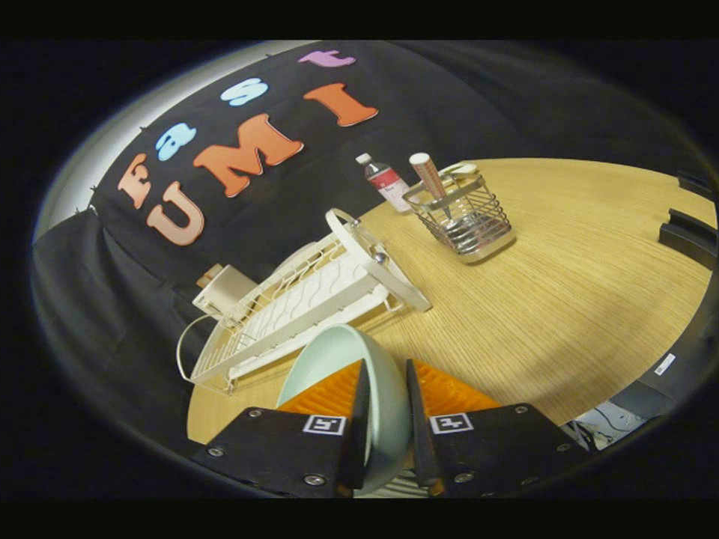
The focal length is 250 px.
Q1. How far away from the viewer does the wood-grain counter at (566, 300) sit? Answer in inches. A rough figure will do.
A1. approx. 5 inches

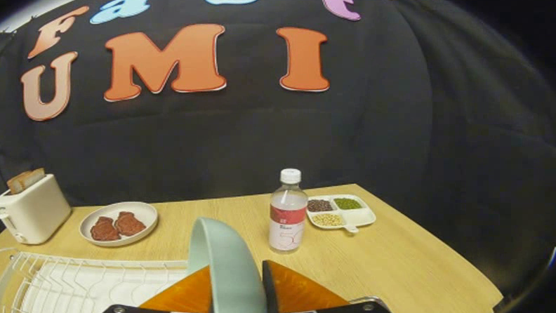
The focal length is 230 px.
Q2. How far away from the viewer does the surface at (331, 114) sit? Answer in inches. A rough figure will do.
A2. approx. 27 inches

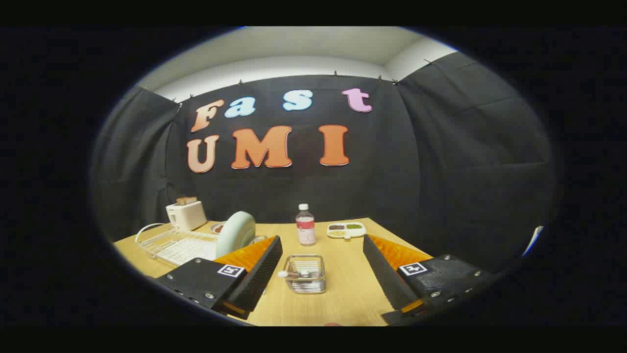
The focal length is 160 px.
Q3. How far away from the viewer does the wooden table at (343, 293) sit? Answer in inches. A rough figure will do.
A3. approx. 10 inches

